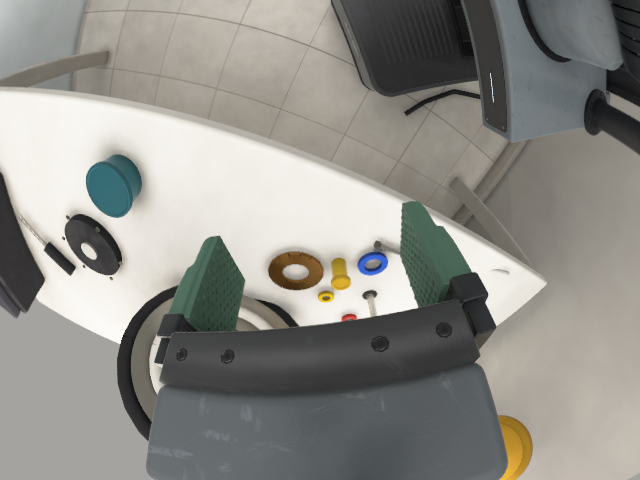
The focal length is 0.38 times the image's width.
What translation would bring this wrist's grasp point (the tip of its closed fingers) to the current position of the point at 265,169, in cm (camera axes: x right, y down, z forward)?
(-7.7, -10.7, 21.2)

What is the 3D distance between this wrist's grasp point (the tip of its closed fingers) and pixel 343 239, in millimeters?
311

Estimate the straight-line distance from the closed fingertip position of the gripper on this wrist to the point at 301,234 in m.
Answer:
0.298

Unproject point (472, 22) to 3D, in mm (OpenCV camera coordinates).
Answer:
(205, -292, 189)

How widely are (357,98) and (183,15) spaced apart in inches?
33.51

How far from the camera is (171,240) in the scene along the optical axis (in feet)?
1.386

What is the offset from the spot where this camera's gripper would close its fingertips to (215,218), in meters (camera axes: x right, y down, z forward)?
(-0.177, -0.040, 0.264)

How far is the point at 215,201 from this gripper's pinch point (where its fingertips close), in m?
0.302

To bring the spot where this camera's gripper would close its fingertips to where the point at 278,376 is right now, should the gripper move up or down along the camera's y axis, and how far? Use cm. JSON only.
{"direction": "down", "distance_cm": 3.2}

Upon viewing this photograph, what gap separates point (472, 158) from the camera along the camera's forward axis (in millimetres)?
1085

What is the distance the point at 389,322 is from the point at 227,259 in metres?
0.097

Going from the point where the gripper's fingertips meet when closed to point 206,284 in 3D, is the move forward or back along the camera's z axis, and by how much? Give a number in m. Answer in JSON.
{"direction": "back", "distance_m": 0.030}

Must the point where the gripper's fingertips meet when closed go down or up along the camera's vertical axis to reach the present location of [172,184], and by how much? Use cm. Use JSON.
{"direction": "up", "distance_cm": 9.4}

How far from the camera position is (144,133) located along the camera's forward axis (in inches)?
11.07

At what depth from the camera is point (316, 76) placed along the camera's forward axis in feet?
2.759

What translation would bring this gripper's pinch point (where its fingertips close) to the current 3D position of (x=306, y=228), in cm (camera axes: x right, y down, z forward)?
(-2.0, -2.3, 28.8)

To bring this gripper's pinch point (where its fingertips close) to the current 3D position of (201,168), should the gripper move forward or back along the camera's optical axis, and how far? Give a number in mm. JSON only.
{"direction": "forward", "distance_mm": 201}

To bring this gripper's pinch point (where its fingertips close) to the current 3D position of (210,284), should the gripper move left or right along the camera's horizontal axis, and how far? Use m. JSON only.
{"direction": "left", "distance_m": 0.048}

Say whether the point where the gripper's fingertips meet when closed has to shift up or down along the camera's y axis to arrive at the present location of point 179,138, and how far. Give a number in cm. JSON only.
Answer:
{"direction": "up", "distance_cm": 15.2}

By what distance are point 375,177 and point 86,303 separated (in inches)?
54.91
